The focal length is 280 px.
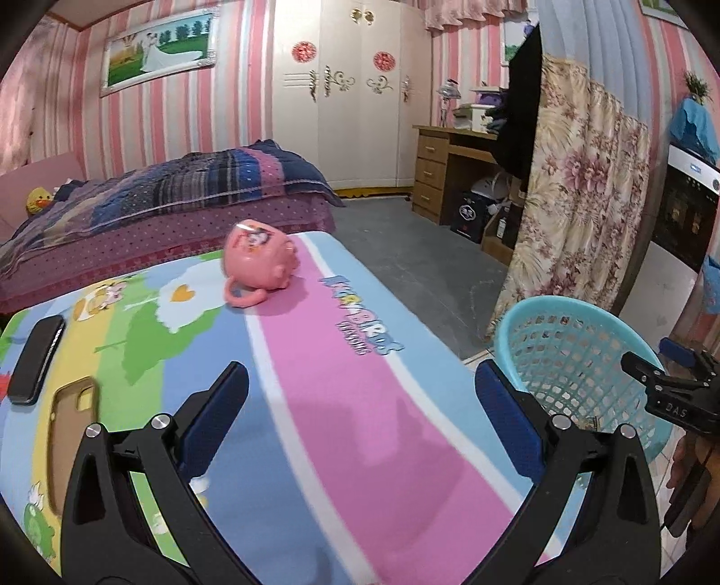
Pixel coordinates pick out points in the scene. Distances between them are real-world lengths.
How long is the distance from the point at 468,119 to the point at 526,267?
174.1 cm

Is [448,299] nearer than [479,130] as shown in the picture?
Yes

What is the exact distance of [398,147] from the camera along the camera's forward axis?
2.49 m

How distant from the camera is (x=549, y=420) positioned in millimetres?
63

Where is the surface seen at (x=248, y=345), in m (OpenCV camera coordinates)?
(-0.106, 0.056, 0.246)

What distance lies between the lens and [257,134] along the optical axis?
2.42 meters

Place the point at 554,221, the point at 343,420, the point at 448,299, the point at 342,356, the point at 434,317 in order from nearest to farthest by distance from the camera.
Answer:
1. the point at 343,420
2. the point at 342,356
3. the point at 554,221
4. the point at 434,317
5. the point at 448,299

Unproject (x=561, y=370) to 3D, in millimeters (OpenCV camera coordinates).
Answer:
(304, 127, 326)

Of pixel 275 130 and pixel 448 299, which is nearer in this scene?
pixel 448 299

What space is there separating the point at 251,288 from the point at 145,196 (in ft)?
2.99

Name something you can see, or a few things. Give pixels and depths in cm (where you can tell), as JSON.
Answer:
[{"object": "black phone", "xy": [38, 356]}, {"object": "brown phone case", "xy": [68, 432]}, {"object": "pink mug", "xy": [259, 263], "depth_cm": 28.6}, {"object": "colourful tablecloth", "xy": [360, 428], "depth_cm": 18.2}]

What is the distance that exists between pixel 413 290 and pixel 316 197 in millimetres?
592

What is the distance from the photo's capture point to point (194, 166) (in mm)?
1077

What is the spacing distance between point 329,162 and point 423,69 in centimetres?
142.3

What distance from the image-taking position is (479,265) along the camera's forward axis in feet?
4.92

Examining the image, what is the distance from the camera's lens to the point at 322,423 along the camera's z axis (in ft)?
0.61

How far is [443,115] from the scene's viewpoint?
2.09 meters

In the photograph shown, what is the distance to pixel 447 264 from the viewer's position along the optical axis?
1.47m
